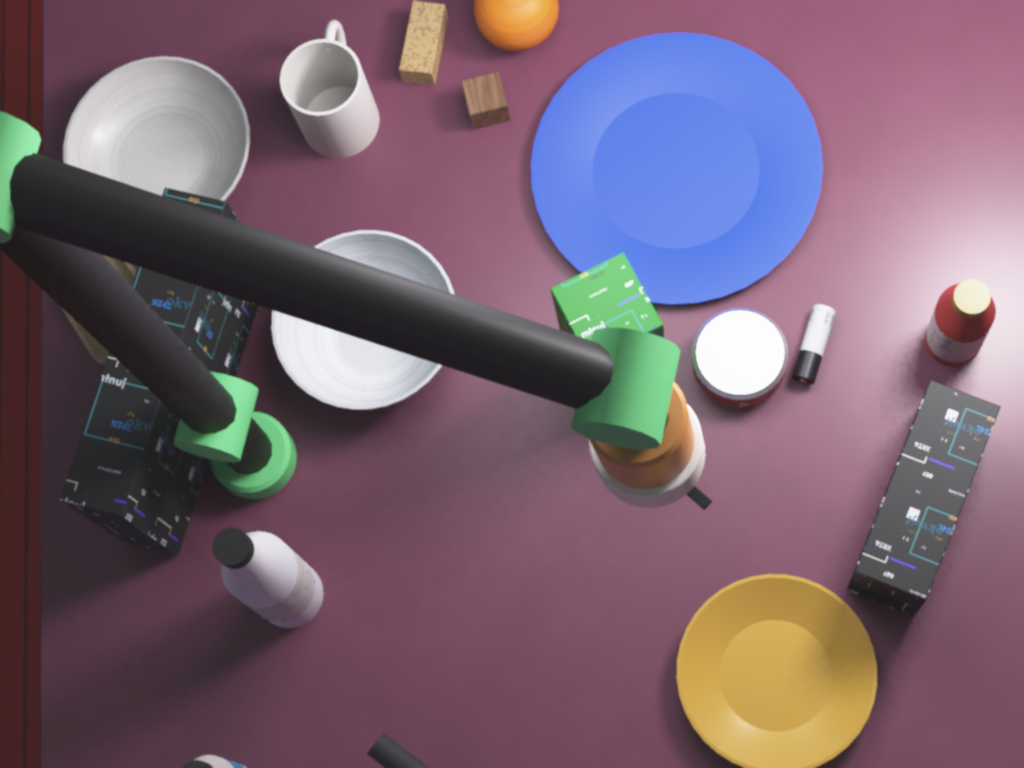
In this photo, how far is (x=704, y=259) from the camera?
1.775m

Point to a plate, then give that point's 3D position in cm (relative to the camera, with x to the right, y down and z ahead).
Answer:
(678,165), at (15.5, -20.3, 180.7)

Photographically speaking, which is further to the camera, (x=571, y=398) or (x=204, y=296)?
(x=204, y=296)

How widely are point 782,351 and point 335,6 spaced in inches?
22.01

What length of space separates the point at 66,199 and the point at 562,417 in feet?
2.423

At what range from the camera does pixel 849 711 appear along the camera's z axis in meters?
1.649

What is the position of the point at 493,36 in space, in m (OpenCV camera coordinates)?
(-0.017, -0.325, 1.813)

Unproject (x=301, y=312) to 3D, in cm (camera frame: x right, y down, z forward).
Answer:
(-12.4, -4.2, 114.4)

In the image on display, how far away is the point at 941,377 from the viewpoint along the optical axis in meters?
1.734

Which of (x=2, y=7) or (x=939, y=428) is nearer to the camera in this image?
(x=939, y=428)

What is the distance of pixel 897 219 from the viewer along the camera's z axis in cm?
177.8

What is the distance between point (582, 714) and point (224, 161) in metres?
0.621

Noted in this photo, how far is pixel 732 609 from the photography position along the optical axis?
1682mm

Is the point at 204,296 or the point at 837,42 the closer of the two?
the point at 204,296

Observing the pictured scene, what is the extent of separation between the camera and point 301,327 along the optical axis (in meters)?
1.779

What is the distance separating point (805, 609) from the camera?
1679 millimetres

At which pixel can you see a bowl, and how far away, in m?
(162, 128), 1.865 m

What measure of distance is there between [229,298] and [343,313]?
0.597 metres

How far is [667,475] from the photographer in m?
1.320
